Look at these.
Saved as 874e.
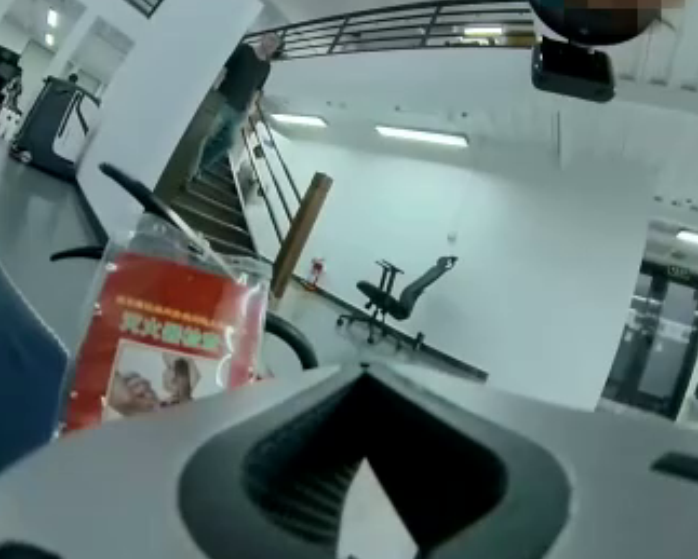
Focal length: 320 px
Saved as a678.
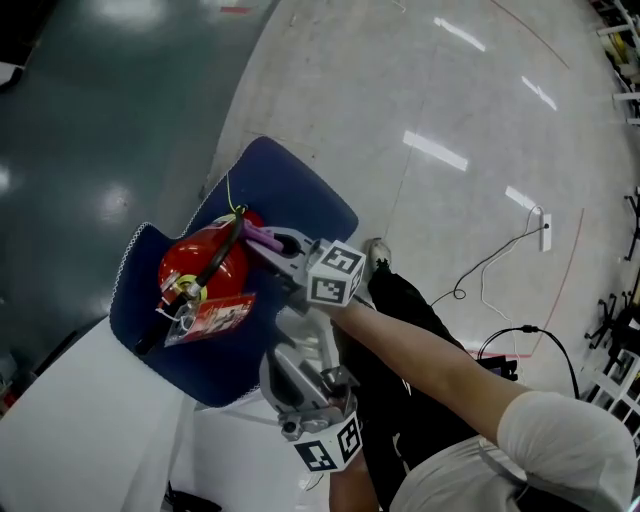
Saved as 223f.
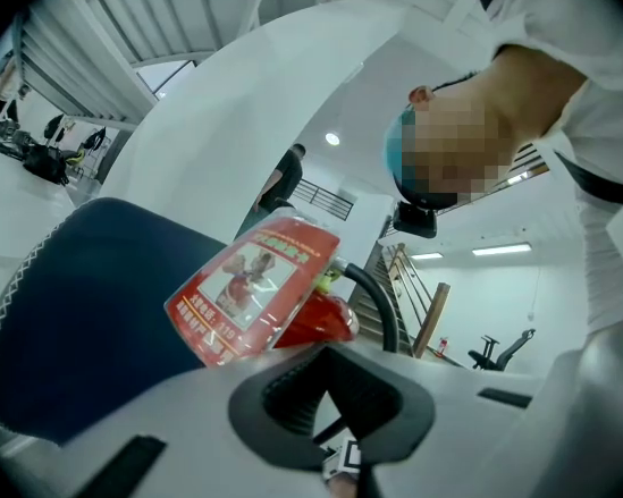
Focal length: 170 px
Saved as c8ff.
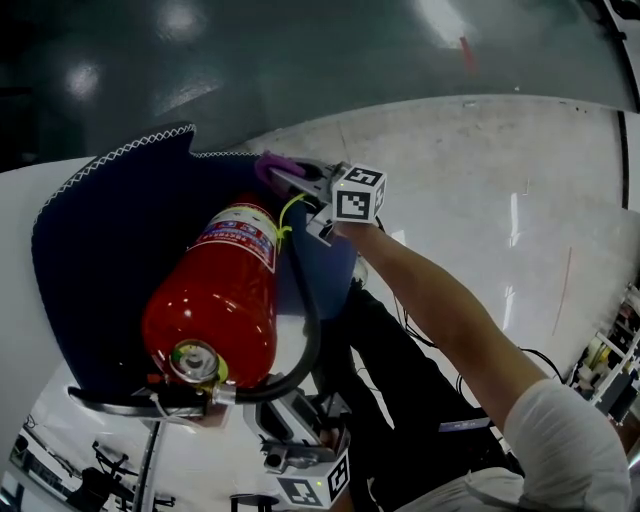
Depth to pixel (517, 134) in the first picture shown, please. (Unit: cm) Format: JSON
{"estimate_cm": 290}
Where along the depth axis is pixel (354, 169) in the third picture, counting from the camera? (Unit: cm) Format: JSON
{"estimate_cm": 637}
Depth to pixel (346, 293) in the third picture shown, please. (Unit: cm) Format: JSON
{"estimate_cm": 214}
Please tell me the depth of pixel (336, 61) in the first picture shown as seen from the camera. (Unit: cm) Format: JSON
{"estimate_cm": 309}
